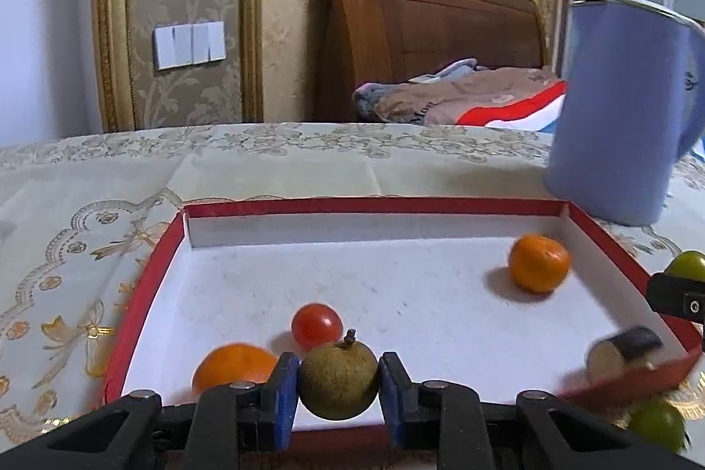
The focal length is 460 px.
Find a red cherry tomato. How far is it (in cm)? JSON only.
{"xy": [317, 326], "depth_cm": 23.7}
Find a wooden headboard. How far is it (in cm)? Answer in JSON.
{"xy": [398, 22], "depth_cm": 127.9}
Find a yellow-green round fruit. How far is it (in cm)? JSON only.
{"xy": [691, 265], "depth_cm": 16.9}
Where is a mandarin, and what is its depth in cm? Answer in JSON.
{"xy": [540, 263], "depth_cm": 28.1}
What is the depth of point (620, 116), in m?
0.371
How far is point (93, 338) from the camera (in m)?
0.236
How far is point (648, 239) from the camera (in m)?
0.379
